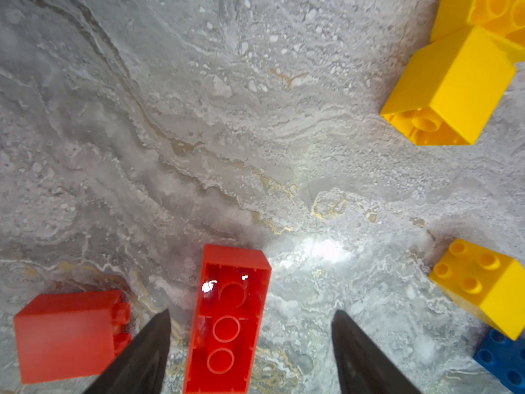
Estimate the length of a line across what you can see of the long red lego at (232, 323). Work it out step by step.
Real span ≈ 3.2 cm
Edges: (194, 318), (259, 328)
Span in pixels = sqrt((259 - 194)^2 + (328 - 318)^2) = 66 px
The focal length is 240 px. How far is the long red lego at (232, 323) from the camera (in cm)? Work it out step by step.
Distance from the camera = focal length * real span / span in pixels = 240 * 3.2 / 66 = 11.6 cm
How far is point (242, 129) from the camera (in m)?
0.121
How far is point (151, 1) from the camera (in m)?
0.105
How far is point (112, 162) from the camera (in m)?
0.112
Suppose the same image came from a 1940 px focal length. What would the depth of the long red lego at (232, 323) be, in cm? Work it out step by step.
Distance from the camera = focal length * real span / span in pixels = 1940 * 3.2 / 66 = 94.1 cm
